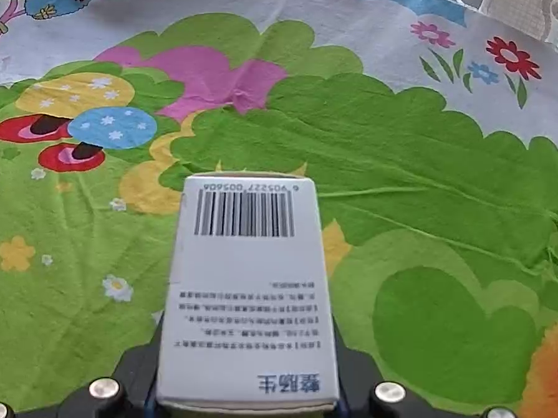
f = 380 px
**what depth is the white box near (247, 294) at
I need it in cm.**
Looks like 9.1cm.

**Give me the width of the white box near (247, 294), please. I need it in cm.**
4.0cm or so.

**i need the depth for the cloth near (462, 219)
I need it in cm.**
Estimated at 15.2cm.

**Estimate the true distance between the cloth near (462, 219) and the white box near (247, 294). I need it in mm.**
I get 115mm.

